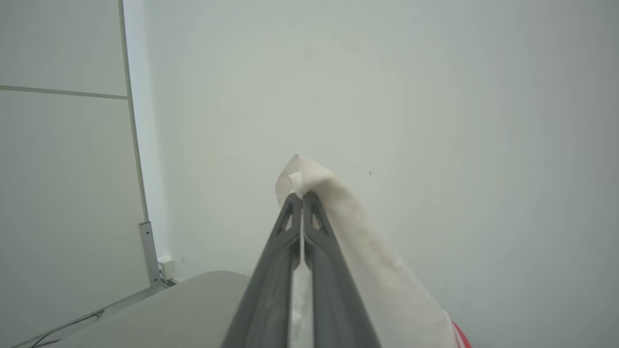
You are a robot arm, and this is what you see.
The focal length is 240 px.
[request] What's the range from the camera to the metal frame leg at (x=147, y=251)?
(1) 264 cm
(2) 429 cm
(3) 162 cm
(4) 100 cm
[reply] 4
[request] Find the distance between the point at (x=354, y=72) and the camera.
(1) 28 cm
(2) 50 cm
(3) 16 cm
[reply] 2
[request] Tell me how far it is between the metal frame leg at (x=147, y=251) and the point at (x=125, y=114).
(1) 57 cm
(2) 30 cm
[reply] 1
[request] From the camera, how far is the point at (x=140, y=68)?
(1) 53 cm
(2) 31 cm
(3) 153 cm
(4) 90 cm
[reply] 4
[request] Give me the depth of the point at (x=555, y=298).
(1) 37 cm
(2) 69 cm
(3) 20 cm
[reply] 1
